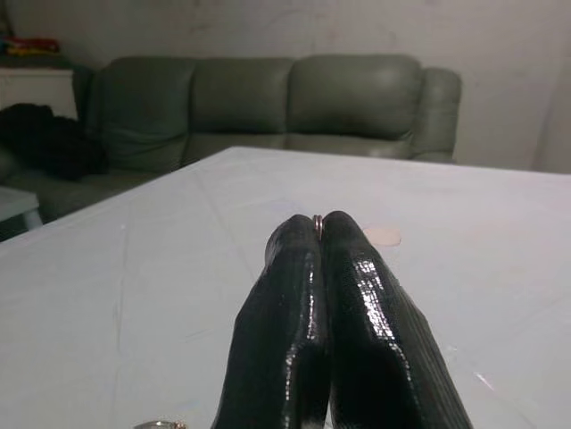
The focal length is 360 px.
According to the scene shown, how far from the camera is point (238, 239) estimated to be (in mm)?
397

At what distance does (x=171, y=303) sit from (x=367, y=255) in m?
0.26

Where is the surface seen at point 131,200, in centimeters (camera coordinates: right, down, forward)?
(-22.1, -1.8, 50.8)

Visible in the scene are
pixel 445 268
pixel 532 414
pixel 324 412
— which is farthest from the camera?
pixel 445 268

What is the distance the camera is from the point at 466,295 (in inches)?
12.09

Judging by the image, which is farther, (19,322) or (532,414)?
(19,322)

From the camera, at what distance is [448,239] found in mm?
405

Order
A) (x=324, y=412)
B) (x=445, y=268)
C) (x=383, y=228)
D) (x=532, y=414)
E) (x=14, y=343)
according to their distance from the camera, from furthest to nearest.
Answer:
(x=383, y=228), (x=445, y=268), (x=14, y=343), (x=532, y=414), (x=324, y=412)

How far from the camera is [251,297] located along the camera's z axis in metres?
0.07

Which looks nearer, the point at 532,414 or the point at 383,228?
the point at 532,414

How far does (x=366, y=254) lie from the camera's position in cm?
7.1

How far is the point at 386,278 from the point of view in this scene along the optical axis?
0.221ft

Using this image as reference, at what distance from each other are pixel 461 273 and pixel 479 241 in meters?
0.08

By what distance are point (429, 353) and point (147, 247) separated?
1.189 ft

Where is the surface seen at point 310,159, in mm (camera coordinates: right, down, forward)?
(55, -124, 822)

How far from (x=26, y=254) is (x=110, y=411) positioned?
24.3 centimetres

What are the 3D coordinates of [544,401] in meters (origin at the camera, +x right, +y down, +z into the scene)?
(0.152, 0.110, 0.210)

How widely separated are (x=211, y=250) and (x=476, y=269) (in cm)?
26.6

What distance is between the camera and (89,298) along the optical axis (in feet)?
0.97

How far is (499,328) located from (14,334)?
0.36 metres

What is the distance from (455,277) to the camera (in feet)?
1.09

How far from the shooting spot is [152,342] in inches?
9.89
